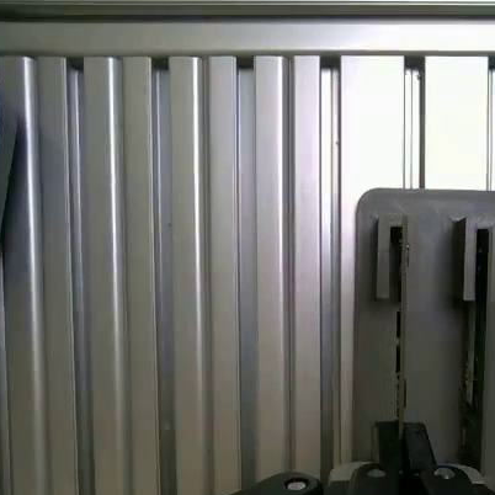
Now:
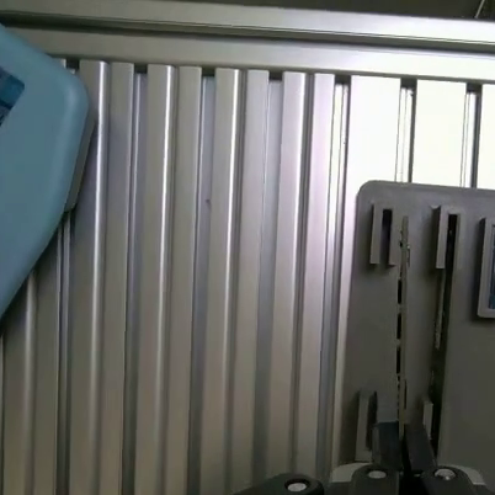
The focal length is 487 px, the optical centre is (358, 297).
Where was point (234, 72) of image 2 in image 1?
[192, 60]
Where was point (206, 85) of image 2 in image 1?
[159, 79]
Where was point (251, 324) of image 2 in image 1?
[231, 377]
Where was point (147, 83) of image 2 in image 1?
[84, 80]
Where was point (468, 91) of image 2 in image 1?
[490, 67]
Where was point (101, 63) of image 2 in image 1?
[25, 59]
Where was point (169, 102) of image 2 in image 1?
[113, 103]
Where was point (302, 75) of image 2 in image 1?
[278, 60]
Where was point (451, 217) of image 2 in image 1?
[480, 232]
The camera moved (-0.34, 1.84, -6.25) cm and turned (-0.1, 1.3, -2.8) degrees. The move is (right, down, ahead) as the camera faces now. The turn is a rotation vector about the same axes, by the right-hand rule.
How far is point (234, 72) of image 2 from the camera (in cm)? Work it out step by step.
Same point in image 1: (192, 60)
Lens distortion: small
Without the rotation = (192, 60) rotated by (0.1, -1.3, 2.8) degrees = (191, 49)
Disparity in x = 191 - 234 = -43 px
Pixels from centre = 191 - 358 = -167 px
Depth = (focal length × move right - pixels from centre × move ahead) / disparity = (487 × (-0.34) - (-167) × (-6.25)) / (-43) = (-165.58 - 1043.75) / (-43) = -1209.33 / (-43) = 28.1 cm
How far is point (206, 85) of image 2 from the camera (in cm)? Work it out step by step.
Same point in image 1: (159, 79)
Lens distortion: small
Without the rotation = (159, 79) rotated by (0.1, -1.3, 2.8) degrees = (157, 66)
Disparity in x = 157 - 206 = -49 px
Pixels from centre = 157 - 358 = -201 px
Depth = (focal length × move right - pixels from centre × move ahead) / disparity = (487 × (-0.34) - (-201) × (-6.25)) / (-49) = (-165.58 - 1256.25) / (-49) = -1421.83 / (-49) = 29.0 cm
